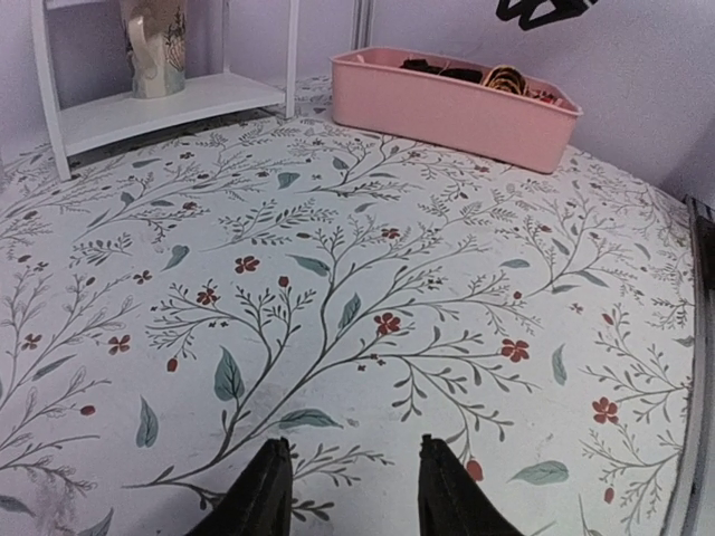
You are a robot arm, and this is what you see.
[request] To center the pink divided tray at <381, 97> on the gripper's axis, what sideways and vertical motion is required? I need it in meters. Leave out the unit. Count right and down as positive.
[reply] +0.030, -0.082
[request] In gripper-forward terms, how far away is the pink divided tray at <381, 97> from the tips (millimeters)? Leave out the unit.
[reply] 392
